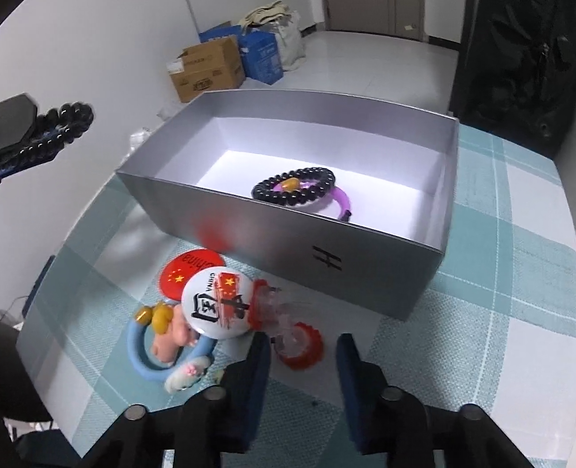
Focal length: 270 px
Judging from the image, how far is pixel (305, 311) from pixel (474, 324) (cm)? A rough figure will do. Approximately 9 centimetres.
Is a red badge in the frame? Yep.
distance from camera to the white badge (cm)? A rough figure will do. I'd estimate 13 centimetres.
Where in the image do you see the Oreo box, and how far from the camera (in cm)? I don't see any Oreo box in this image.
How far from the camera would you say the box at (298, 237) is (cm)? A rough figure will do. Roughly 11 centimetres from the viewpoint.
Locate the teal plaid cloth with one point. (497, 273)
